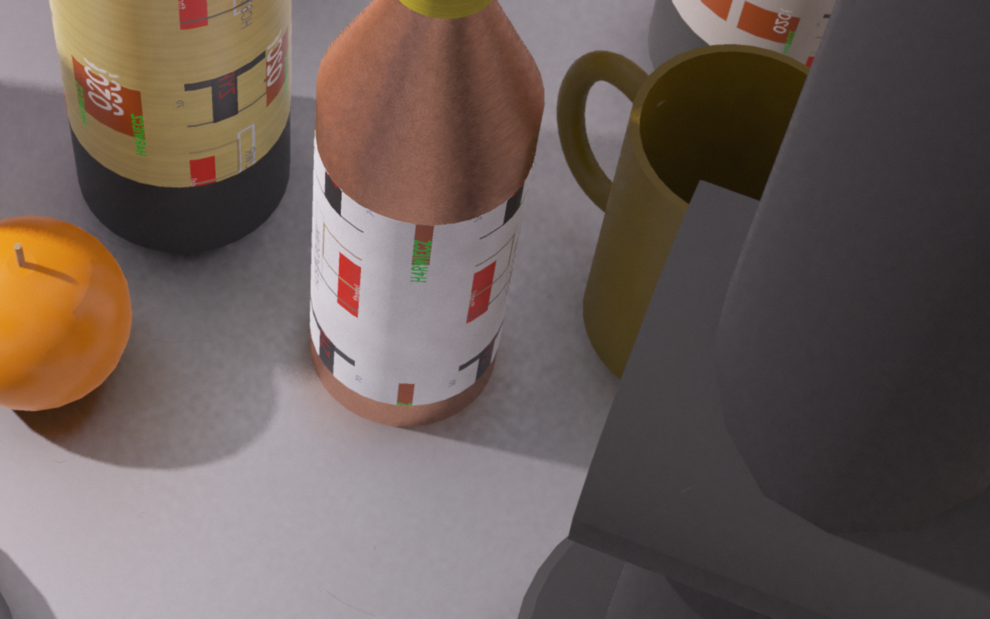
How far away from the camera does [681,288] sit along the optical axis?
1.301 feet

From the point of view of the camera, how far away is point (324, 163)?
533mm

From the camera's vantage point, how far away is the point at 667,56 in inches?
27.81

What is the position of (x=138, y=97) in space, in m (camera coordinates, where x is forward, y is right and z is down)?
(0.583, -0.111, -0.066)

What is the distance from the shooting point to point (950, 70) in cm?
24.9

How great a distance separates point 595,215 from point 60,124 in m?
0.197

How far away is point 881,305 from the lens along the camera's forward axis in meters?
0.303

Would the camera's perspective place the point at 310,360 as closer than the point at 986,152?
No

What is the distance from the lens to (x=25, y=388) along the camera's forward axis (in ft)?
1.916

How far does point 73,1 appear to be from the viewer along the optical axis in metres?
0.559

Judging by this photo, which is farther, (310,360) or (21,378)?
(310,360)

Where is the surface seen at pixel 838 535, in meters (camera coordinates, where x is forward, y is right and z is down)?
(0.393, 0.072, 0.047)

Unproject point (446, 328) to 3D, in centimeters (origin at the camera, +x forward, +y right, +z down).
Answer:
(57.8, -1.5, 0.6)

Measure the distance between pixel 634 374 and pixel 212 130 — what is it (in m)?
0.250

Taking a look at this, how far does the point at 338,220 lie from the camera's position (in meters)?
0.544

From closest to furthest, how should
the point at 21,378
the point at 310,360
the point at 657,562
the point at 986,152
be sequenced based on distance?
the point at 986,152
the point at 657,562
the point at 21,378
the point at 310,360

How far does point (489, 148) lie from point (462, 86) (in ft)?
0.073

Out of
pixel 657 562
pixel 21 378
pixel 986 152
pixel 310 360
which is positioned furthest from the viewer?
pixel 310 360

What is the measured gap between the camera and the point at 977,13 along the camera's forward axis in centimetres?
23.6

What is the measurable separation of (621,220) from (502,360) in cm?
8.0

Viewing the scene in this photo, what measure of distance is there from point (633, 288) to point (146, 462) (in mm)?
169

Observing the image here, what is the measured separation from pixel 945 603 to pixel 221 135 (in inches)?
11.98
